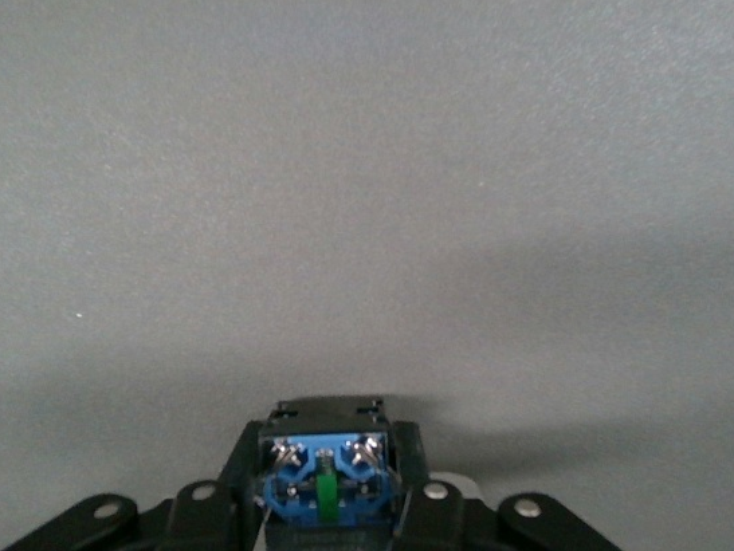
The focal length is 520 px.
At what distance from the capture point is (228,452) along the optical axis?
6.52 inches

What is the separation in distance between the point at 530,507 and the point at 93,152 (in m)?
0.156

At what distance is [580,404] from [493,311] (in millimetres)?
39

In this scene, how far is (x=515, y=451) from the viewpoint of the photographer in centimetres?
16.1

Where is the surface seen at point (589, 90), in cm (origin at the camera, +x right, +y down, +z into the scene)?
(6.4, -5.4, 15.1)

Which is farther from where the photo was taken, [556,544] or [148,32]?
[148,32]

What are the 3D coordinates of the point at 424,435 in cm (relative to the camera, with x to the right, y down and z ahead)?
(1.8, 5.0, 16.2)

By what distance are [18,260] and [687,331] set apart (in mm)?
209

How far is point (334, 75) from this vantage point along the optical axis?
0.505 feet

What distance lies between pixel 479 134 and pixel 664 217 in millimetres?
59

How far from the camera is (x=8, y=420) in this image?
168 millimetres

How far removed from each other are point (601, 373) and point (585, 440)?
21mm

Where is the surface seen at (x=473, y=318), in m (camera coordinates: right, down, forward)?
(0.032, 0.013, 0.158)

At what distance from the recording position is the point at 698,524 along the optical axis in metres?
0.160

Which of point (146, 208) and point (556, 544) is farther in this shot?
point (146, 208)

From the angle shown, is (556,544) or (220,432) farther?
(220,432)

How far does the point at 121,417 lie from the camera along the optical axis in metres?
0.166

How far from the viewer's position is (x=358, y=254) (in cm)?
15.8

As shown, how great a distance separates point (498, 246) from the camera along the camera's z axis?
15.6 centimetres

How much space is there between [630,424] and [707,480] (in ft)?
0.096

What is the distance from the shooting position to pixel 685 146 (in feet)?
0.495
